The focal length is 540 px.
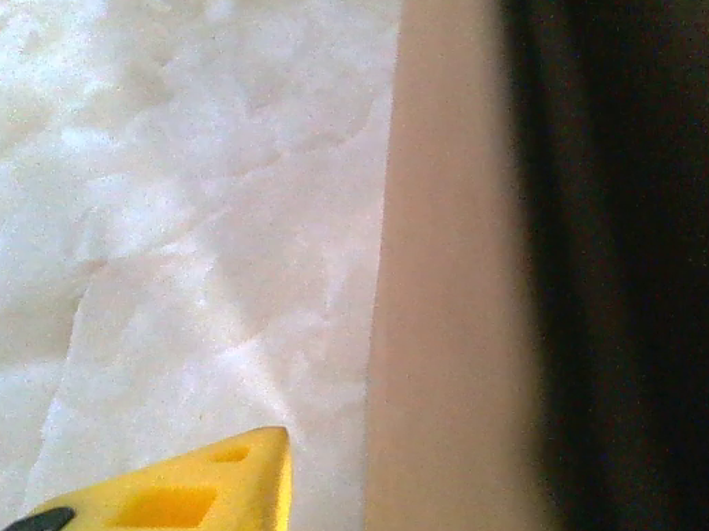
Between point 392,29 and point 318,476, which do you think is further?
point 392,29

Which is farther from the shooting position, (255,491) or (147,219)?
(147,219)

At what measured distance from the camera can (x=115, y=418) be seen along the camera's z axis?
153 mm

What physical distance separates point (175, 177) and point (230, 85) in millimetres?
44

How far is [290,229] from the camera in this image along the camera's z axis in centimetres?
17.8

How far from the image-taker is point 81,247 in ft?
0.575

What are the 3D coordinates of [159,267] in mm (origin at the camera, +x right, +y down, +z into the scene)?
(-61, 1, 172)

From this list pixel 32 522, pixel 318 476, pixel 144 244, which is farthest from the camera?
pixel 144 244

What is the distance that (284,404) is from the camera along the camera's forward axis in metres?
0.154

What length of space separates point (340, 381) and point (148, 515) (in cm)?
8.8

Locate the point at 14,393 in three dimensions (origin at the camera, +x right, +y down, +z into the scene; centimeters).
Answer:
(-9.7, 3.6, 15.6)

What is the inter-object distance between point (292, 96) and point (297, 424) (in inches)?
4.70

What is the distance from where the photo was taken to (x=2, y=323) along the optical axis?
6.47 inches

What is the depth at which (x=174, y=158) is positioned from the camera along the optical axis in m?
0.190

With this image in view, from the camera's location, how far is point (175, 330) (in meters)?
0.164

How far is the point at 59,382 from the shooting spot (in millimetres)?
157

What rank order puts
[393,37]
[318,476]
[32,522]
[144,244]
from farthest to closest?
[393,37] → [144,244] → [318,476] → [32,522]

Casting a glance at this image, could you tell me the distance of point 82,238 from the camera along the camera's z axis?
0.579 ft

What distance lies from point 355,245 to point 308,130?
5.0cm

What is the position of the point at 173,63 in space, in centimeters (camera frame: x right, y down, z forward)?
(-7.0, -7.8, 20.9)

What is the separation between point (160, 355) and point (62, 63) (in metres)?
0.127

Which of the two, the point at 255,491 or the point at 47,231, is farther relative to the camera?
the point at 47,231

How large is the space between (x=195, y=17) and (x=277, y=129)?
0.068m
